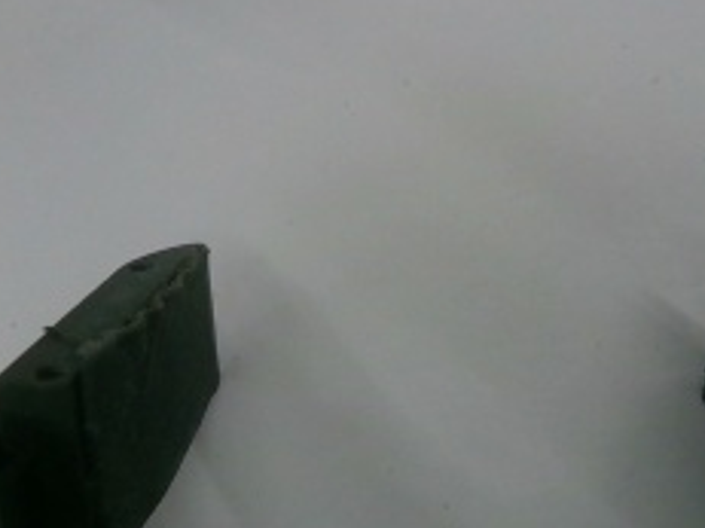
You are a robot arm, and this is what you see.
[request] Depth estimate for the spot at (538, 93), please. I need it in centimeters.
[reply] 12.5
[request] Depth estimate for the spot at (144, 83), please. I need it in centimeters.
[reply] 13.1
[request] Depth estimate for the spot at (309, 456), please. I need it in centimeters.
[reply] 9.8
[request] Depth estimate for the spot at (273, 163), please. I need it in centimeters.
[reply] 12.1
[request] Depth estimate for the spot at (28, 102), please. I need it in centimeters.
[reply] 13.1
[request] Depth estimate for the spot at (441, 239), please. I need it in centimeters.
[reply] 11.2
